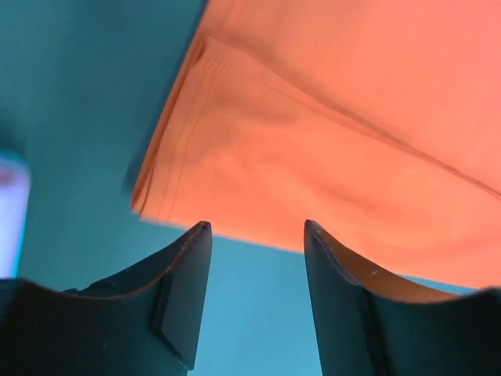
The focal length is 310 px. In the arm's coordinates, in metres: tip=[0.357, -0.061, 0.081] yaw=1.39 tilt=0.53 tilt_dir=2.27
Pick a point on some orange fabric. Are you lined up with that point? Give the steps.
Orange fabric: pixel (347, 115)
Going straight down, the gripper lands at: (223, 175)
Error right in the image ~ 0.090 m
Error up in the image ~ 0.032 m
Image right, in the arm's axes = (cos(yaw), sin(yaw)) = (cos(1.39), sin(1.39)) = (0.180, 0.984)
Image up, in the arm's axes = (-sin(yaw), cos(yaw)) = (-0.984, 0.180)
Move = error right * image right + error up * image up = 0.090 * (0.180, 0.984) + 0.032 * (-0.984, 0.180) = (-0.015, 0.094) m
Goal = tip + move = (0.357, -0.061) + (-0.015, 0.094) = (0.342, 0.033) m
Distance to move = sqrt((-0.015)**2 + 0.094**2) = 0.095 m
Lined up (within 0.02 m)? 0.095 >= 0.02, so no
